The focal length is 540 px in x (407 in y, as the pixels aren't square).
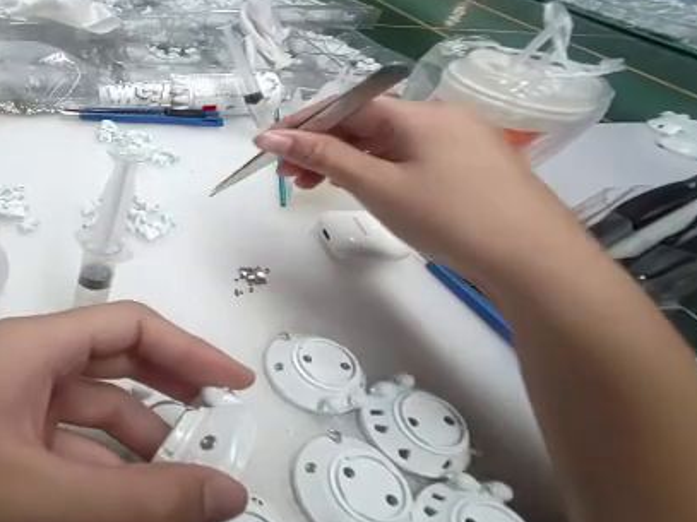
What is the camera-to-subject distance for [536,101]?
13.42 inches

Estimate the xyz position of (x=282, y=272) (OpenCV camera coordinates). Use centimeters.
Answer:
(-3.5, 1.0, 31.6)

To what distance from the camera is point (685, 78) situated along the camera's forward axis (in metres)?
1.110

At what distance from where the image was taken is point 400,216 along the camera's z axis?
21.4 cm

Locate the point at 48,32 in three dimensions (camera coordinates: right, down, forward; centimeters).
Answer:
(-22.4, -24.0, 35.5)

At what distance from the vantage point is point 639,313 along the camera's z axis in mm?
221

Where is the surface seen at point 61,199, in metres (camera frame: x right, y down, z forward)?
(-0.157, -0.040, 0.282)

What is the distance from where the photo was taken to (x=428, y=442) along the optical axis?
266 mm

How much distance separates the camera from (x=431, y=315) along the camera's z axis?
336 millimetres

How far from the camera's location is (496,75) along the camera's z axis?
13.57 inches

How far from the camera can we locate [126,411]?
0.582ft

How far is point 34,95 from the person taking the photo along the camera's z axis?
0.321m
